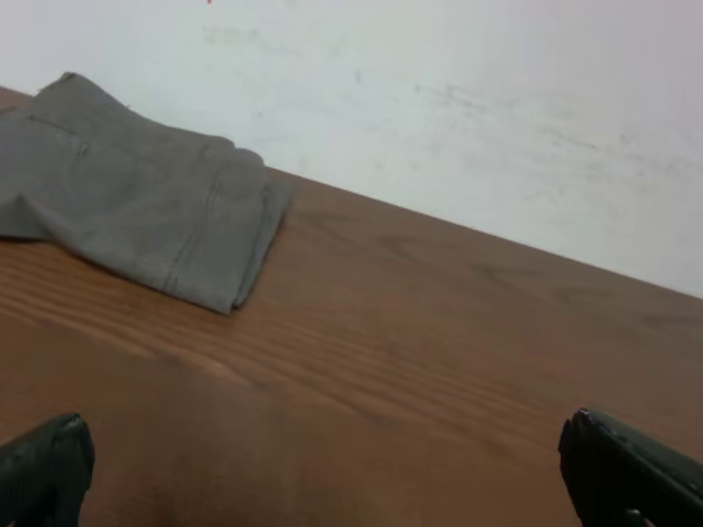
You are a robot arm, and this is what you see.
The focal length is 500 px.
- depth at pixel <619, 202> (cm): 59.3
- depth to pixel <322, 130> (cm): 56.9
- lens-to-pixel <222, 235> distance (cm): 40.4
